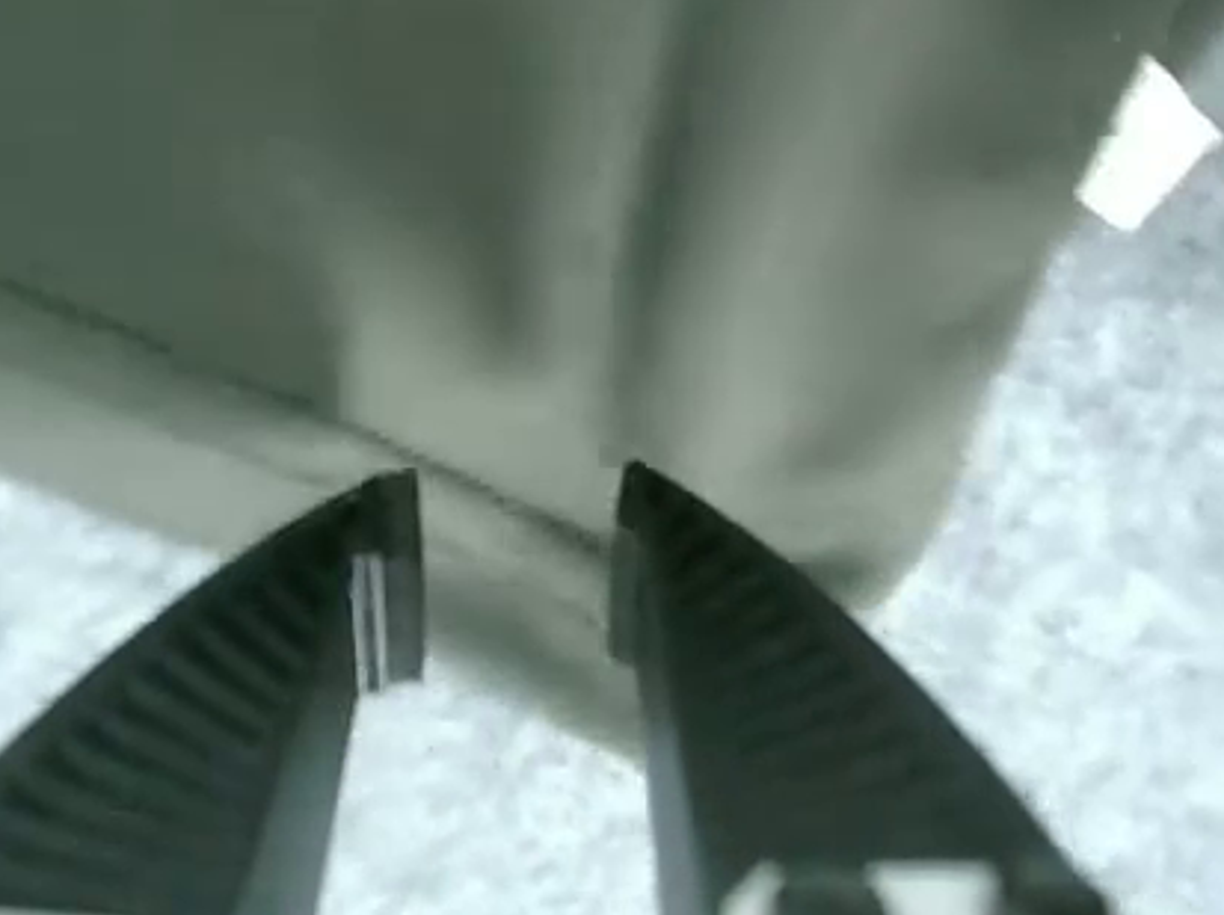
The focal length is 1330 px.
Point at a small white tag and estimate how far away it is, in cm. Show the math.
Location: (1151, 143)
Endpoints: (1080, 202), (1187, 96)
Size in the image = √((1187 − 1080)² + (202 − 96)²) = 151 px
True size ≈ 1.6 cm
Depth = focal length × true size / size in the image = 1330 × 1.6 / 151 = 14.1 cm
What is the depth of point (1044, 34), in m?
0.13
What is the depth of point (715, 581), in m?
0.11
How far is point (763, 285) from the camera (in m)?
0.14
